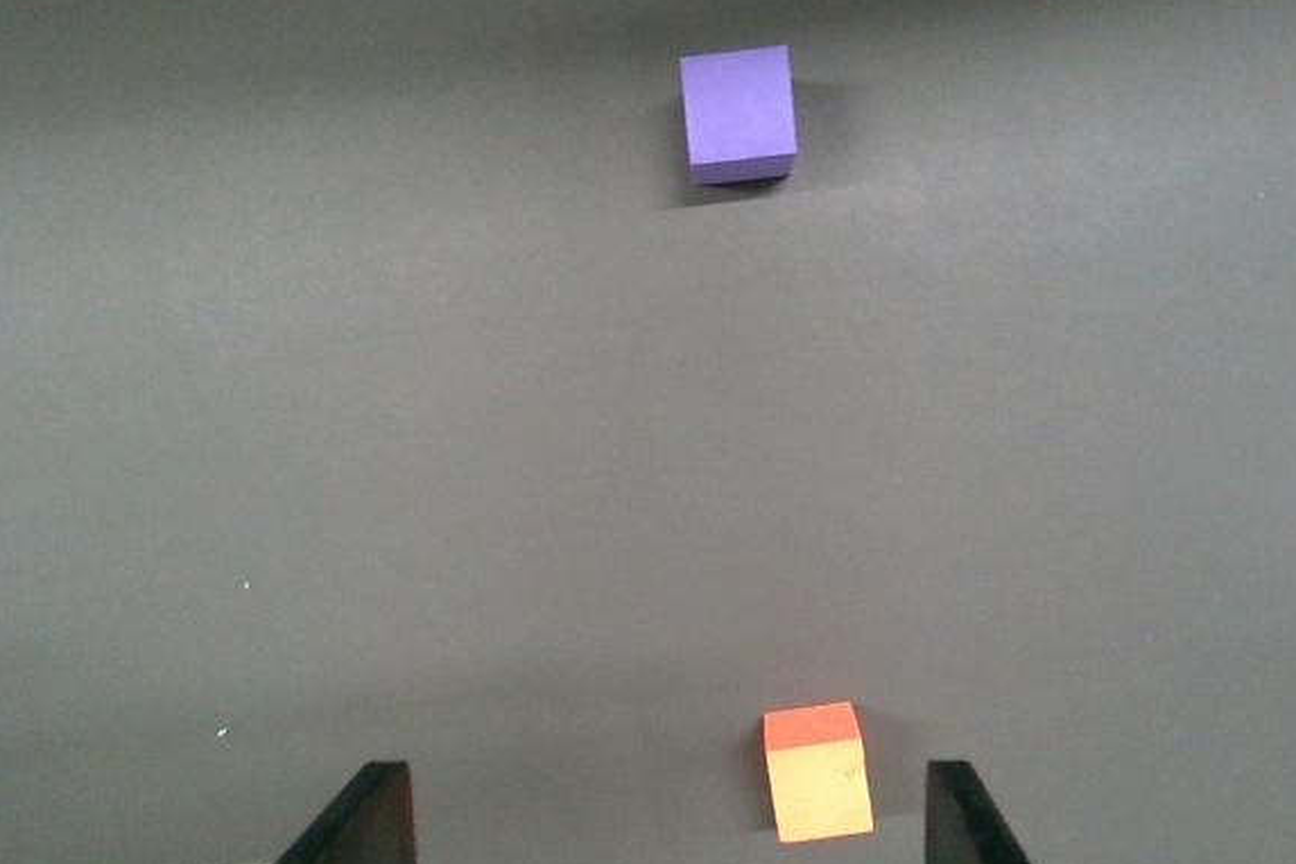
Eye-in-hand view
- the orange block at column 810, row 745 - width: 60 mm.
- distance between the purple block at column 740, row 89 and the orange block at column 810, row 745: 397 mm.
